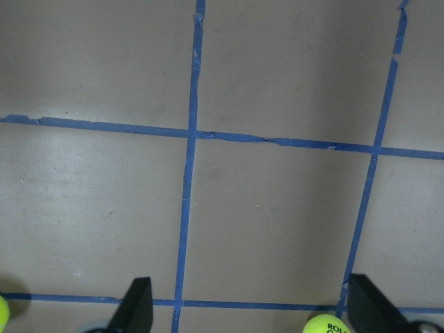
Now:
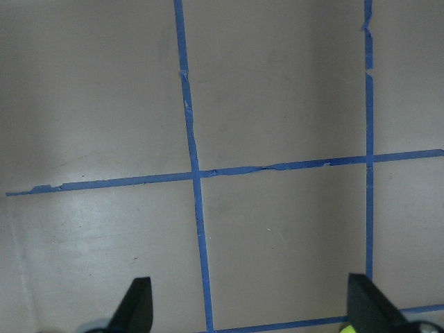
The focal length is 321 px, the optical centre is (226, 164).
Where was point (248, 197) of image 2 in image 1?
[243, 168]
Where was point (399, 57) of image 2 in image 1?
[429, 47]
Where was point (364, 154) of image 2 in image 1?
[371, 144]
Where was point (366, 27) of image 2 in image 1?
[404, 7]
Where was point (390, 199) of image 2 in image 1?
[387, 195]
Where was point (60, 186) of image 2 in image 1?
[39, 120]
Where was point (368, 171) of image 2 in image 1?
[372, 162]
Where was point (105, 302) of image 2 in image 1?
[71, 254]
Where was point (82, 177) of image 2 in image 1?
[66, 113]
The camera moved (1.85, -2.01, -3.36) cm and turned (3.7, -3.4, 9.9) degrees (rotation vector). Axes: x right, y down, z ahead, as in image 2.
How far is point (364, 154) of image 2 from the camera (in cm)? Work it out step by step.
In image 1: (371, 144)
Lens distortion: small
Without the rotation = (371, 144) rotated by (-3.7, 3.4, -9.9) degrees = (390, 137)
Disparity in x = 390 − 364 = 26 px
Pixels from centre = 390 − 226 = 164 px
Depth = (focal length × move right − pixels from centre × move ahead) / disparity = (321 × 1.85 − 164 × (-3.36)) / 26 = (593.85 − (-551.04)) / 26 = 1144.89 / 26 = 44.0 cm
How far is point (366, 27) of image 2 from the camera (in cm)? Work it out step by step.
In image 1: (404, 7)
Lens distortion: small
Without the rotation = (404, 7) rotated by (-3.7, 3.4, -9.9) degrees = (395, -2)
Disparity in x = 395 − 366 = 29 px
Pixels from centre = 395 − 226 = 169 px
Depth = (focal length × move right − pixels from centre × move ahead) / disparity = (321 × 1.85 − 169 × (-3.36)) / 29 = (593.85 − (-567.84)) / 29 = 1161.69 / 29 = 40.1 cm
